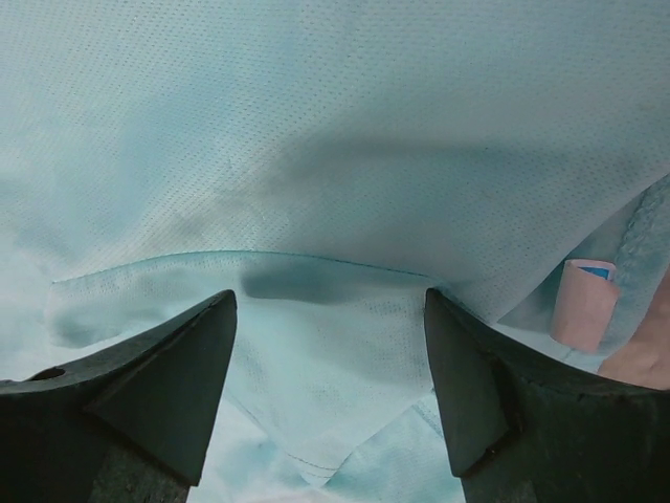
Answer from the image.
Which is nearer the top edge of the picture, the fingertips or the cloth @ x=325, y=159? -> the cloth @ x=325, y=159
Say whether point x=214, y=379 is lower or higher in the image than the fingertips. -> lower
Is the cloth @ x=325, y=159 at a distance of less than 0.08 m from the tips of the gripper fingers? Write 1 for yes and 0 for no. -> 1
